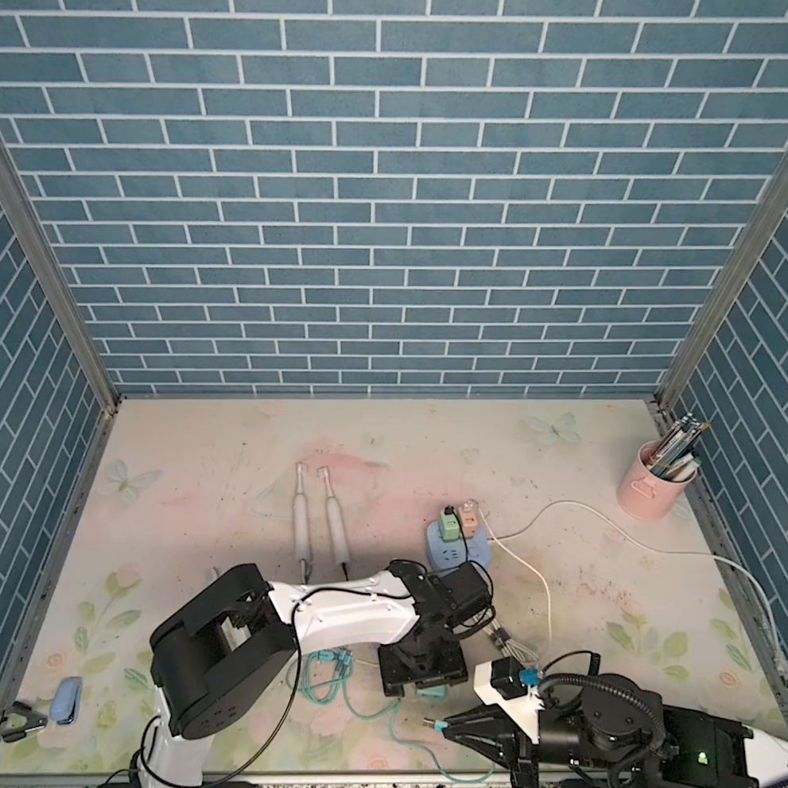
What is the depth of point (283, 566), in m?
0.981
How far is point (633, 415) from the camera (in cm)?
123.2
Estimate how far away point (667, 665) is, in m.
0.883
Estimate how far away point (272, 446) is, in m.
1.158
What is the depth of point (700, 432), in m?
0.954
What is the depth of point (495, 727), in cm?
62.3
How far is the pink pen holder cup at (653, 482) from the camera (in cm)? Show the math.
Endpoints: (632, 514), (674, 449)
Actual span ≈ 13.2 cm
Apparent span = √((674 - 632)² + (514 - 449)²) = 77 px
Focal length ≈ 590 px
Depth = focal length × actual span / apparent span = 590 × 13.2 / 77 = 101.1 cm
